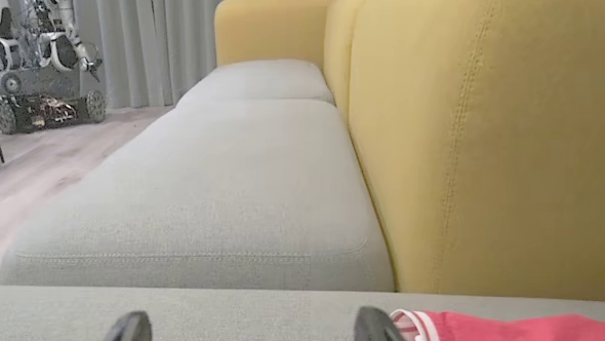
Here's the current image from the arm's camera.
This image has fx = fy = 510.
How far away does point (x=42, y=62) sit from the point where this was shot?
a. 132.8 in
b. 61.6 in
a. 132.8 in
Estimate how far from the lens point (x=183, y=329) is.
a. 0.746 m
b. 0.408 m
b. 0.408 m
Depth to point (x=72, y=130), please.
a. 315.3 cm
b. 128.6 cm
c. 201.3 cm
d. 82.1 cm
a. 315.3 cm
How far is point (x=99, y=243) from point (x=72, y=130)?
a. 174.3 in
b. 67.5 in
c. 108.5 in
c. 108.5 in
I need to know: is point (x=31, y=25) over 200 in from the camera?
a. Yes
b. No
b. No
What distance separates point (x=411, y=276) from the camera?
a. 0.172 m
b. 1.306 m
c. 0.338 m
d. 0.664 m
d. 0.664 m
